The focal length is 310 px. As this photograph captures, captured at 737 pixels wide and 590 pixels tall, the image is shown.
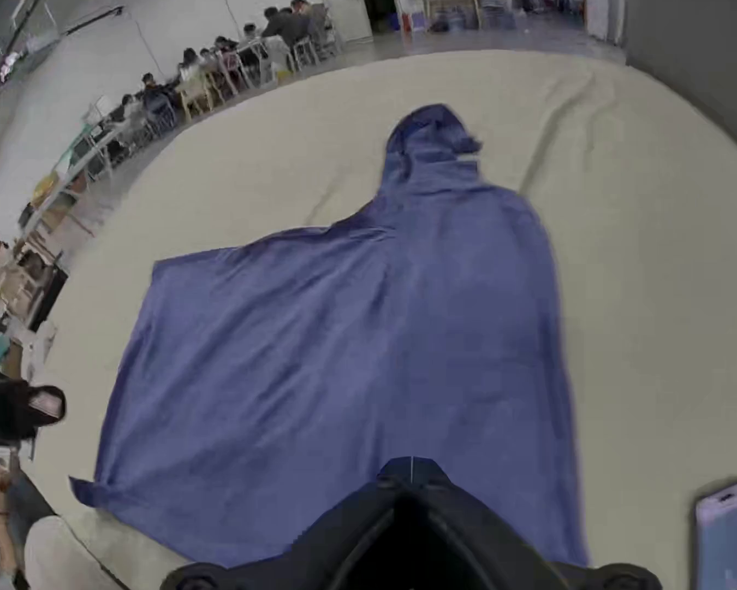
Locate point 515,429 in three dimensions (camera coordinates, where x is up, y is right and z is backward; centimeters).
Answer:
(-9.3, 10.2, -18.7)

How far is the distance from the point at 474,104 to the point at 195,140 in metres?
0.977

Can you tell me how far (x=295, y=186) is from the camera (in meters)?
0.461

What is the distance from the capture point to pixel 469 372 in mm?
219

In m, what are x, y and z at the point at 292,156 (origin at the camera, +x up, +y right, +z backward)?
(0.257, -0.144, -0.538)

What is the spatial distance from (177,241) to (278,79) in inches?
187.32

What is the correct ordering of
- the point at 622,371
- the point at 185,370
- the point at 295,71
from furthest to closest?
1. the point at 295,71
2. the point at 185,370
3. the point at 622,371

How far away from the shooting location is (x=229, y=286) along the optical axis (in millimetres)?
365

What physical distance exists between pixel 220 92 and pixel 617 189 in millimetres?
5987

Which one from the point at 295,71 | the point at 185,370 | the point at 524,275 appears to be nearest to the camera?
the point at 524,275

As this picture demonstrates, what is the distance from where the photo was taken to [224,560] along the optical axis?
0.600 feet

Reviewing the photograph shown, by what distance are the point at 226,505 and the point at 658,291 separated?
0.441 meters

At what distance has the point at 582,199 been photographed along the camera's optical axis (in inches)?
11.66

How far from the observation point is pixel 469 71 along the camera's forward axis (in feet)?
2.168

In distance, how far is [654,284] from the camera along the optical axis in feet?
0.690

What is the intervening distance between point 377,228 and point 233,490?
29.8cm

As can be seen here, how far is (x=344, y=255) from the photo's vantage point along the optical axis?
0.334m

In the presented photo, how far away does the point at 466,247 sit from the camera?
11.54 inches

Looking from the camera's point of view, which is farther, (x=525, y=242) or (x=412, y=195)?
(x=412, y=195)

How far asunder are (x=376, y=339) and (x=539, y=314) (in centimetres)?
14.0

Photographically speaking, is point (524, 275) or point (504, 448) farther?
point (524, 275)

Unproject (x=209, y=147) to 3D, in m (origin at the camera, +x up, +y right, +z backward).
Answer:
(0.451, -0.486, -0.810)

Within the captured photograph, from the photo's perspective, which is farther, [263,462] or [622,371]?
[263,462]
